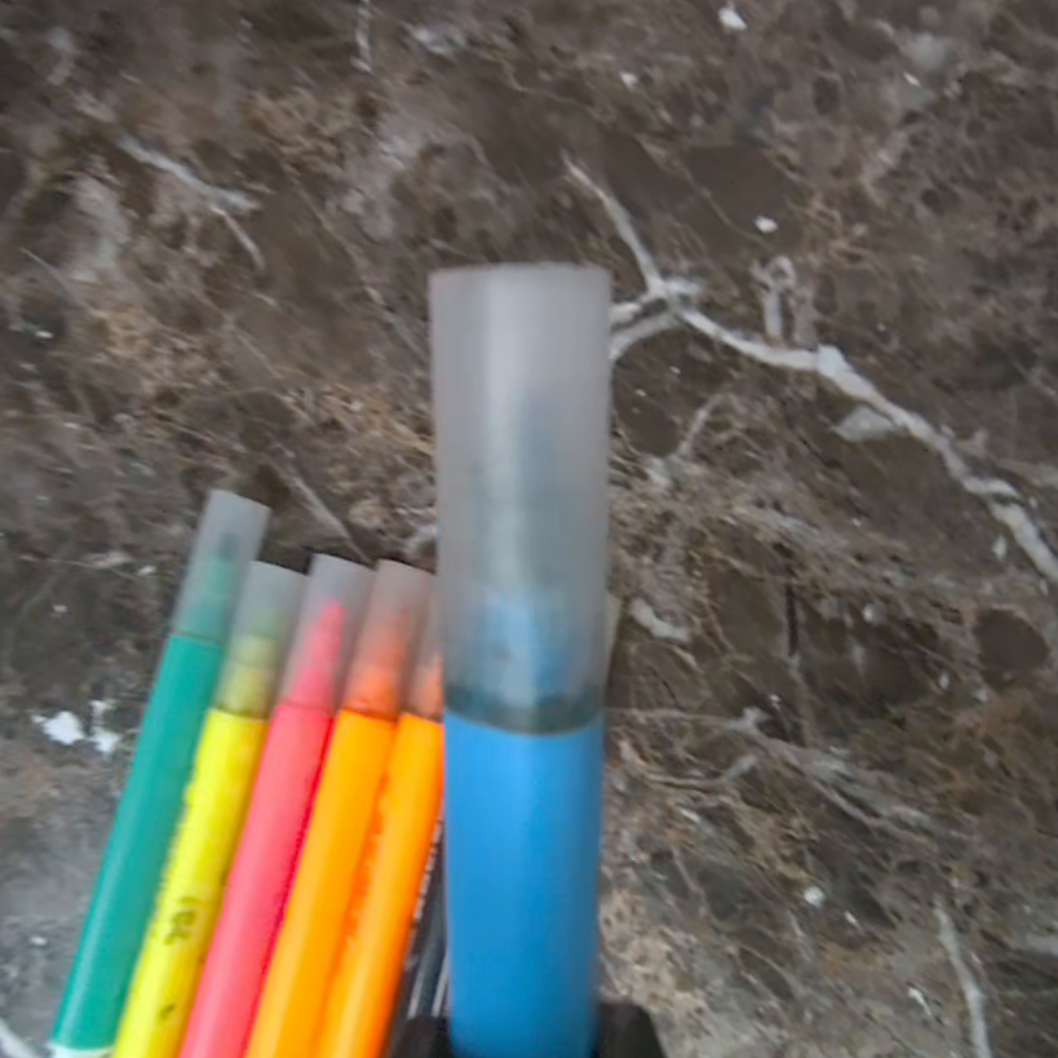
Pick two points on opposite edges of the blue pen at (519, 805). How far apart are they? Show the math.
Physical span ~ 1.4 cm
Opposite edges: (446, 805), (601, 805)
Apparent span = 601 - 446 = 155 px
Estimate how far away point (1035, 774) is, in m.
0.20
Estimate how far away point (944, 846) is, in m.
0.20
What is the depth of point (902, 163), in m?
0.22
